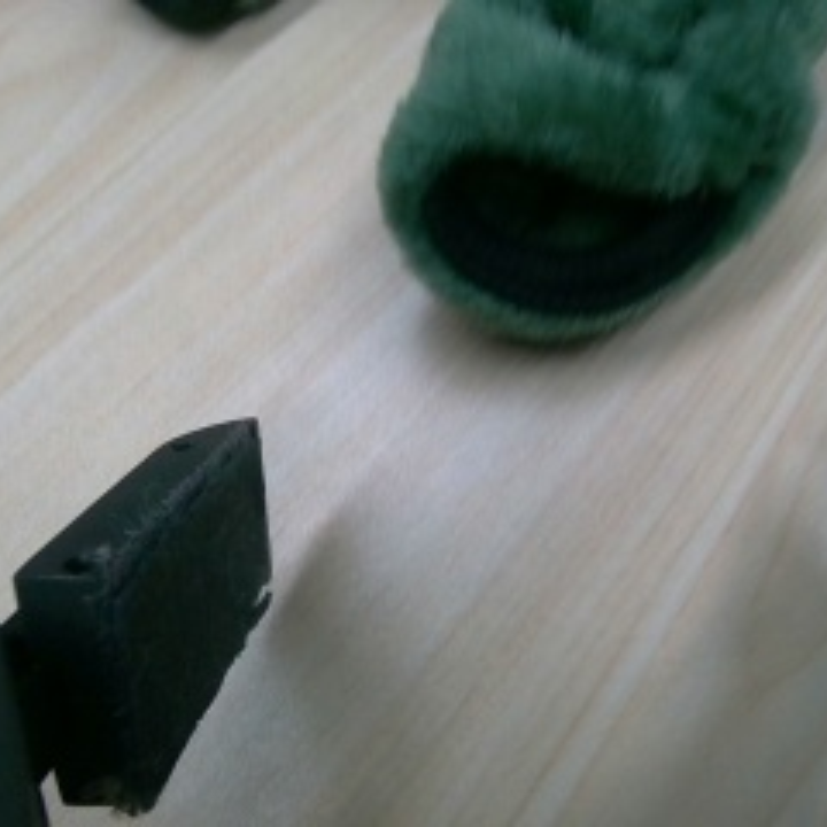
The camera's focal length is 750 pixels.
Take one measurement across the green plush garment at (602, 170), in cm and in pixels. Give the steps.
Real size ≈ 5.9 cm
Endpoints: (380, 170), (790, 170)
Size in pixels = 790 − 380 = 410 px
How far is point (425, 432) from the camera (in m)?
0.117
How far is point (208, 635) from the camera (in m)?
0.074
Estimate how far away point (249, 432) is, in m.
0.085
